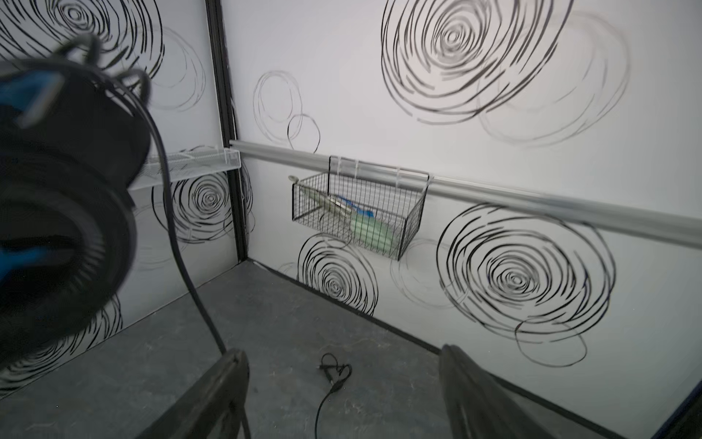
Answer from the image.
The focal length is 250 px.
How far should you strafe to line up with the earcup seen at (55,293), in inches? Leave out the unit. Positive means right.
-5.5
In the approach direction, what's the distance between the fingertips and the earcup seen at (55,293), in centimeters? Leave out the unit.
3.2
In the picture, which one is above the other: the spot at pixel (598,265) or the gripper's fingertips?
the spot at pixel (598,265)
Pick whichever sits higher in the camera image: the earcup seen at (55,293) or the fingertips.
the earcup seen at (55,293)
